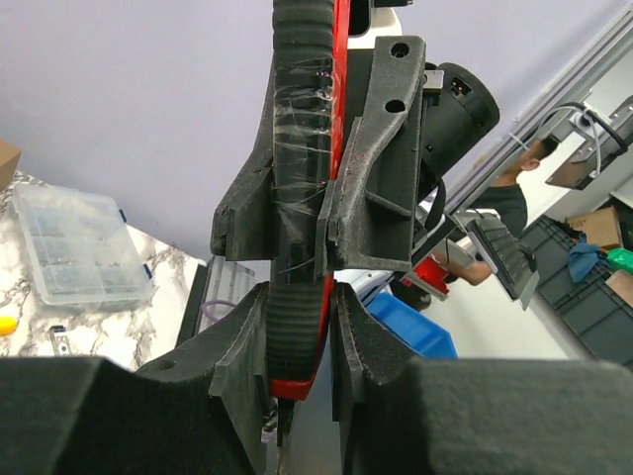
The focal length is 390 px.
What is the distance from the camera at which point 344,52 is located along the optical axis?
5.04 inches

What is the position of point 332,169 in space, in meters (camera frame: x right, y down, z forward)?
(0.004, -0.022, 0.117)

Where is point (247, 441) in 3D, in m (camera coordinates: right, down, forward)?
(-0.017, 0.046, 0.088)

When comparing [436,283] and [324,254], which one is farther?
[436,283]

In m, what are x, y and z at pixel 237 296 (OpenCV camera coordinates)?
(-0.153, 0.101, 0.722)

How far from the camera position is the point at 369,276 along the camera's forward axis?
516 mm

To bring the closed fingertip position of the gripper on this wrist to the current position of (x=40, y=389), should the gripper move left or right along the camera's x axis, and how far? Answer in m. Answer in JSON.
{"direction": "left", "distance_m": 0.017}

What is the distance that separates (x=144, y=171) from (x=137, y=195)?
0.049 m

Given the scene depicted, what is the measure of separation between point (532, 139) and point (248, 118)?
1.551 feet

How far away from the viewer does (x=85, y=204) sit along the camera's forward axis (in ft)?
1.912

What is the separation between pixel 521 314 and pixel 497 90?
6.867 feet

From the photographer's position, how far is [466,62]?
606 millimetres

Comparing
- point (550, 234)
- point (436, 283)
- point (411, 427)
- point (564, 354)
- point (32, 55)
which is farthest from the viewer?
point (550, 234)

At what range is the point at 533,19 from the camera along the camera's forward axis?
1.910 ft

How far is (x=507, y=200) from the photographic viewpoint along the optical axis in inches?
56.41

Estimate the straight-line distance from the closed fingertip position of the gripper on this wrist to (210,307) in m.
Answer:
0.545

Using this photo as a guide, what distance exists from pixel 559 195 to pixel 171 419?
9.855 feet

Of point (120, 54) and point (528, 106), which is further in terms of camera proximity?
point (528, 106)

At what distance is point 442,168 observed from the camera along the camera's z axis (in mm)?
249

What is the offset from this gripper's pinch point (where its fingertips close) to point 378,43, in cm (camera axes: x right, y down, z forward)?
(3.2, -10.3, 1.5)

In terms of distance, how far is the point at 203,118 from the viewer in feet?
2.062

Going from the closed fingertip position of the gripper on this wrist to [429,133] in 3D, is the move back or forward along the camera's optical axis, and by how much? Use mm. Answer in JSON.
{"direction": "forward", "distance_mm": 90}

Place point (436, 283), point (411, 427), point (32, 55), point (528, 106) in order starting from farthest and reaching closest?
point (436, 283) > point (528, 106) > point (32, 55) > point (411, 427)

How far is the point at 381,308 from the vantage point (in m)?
0.873

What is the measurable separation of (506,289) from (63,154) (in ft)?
2.494

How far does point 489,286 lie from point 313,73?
110.59 inches

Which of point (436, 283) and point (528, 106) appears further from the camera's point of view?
point (436, 283)
